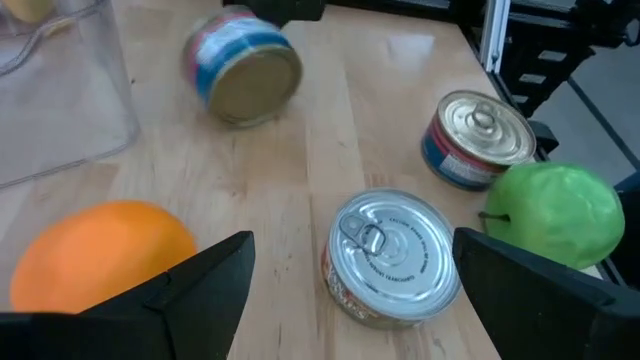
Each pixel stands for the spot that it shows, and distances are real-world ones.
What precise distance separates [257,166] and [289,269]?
0.285 feet

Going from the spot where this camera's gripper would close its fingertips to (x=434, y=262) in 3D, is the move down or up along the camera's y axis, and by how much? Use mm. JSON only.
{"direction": "down", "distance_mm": 29}

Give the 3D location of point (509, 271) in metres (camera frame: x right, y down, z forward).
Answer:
(0.046, 0.021, 0.078)

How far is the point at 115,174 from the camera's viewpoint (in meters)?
0.23

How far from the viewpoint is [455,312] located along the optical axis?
0.21 m

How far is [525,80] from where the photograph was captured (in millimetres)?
539

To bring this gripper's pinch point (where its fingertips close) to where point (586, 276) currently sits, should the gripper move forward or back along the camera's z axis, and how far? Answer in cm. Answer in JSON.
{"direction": "back", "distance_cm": 4.0}

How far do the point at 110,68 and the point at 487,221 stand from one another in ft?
0.93

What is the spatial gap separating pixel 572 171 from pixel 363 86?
0.658 ft

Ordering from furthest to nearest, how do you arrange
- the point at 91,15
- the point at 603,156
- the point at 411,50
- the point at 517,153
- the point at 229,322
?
the point at 603,156 → the point at 411,50 → the point at 517,153 → the point at 91,15 → the point at 229,322

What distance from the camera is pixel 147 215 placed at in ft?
0.50

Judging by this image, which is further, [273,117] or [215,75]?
[273,117]

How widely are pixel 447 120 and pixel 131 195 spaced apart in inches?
9.69

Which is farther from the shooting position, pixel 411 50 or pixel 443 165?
pixel 411 50

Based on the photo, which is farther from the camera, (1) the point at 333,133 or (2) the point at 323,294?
(1) the point at 333,133

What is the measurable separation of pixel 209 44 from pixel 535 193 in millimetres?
236

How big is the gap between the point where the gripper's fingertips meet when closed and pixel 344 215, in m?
0.10

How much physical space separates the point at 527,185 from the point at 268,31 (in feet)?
0.68

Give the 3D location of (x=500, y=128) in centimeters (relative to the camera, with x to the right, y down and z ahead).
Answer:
(15.0, -4.7, 27.2)

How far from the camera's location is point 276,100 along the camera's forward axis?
0.876 feet

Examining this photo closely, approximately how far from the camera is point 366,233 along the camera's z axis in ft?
0.66

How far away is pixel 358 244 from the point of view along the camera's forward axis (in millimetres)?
195

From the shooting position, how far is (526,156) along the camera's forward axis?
25.5 centimetres

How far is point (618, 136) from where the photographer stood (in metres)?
1.81

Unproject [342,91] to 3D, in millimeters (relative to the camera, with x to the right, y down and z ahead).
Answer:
(20, -93, 328)

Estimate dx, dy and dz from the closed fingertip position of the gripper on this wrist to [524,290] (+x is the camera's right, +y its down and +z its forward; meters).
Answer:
(0.036, 0.006, -0.036)

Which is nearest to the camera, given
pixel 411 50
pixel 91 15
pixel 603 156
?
pixel 91 15
